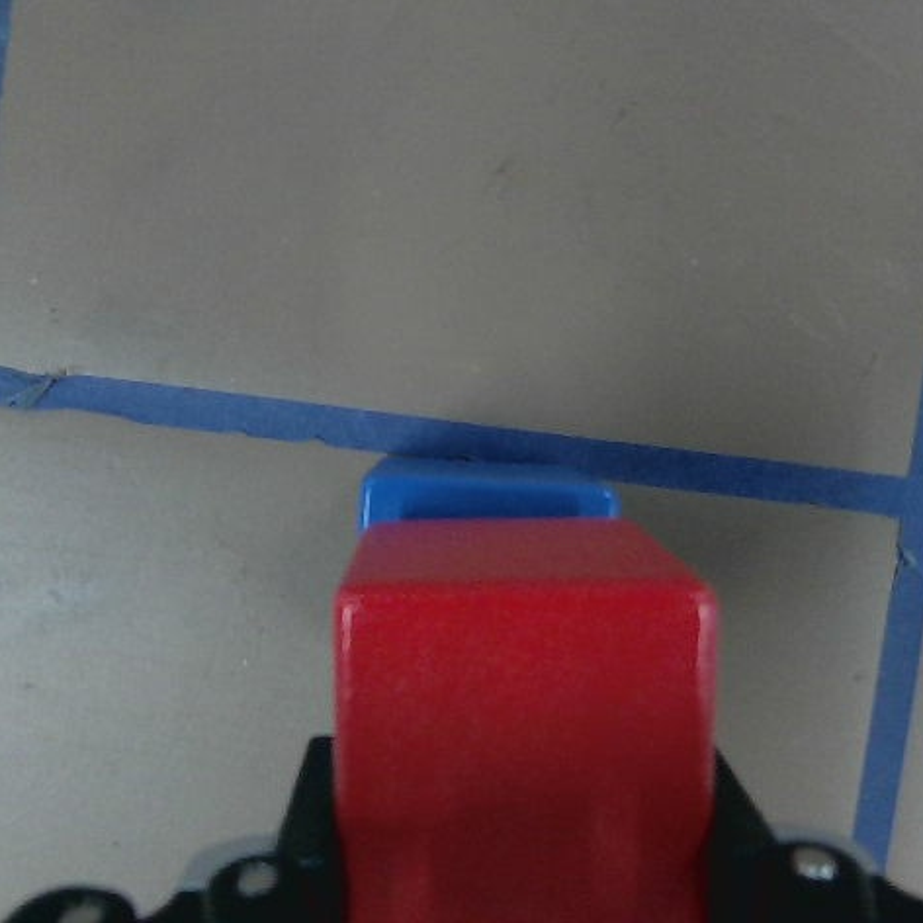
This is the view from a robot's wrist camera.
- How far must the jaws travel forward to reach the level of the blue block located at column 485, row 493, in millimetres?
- About 20 mm along the axis.
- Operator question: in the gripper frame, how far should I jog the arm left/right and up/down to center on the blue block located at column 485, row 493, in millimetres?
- It's 3 mm left and 48 mm up in the gripper's frame.
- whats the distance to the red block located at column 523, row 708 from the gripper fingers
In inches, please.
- It measures 2.0 in.
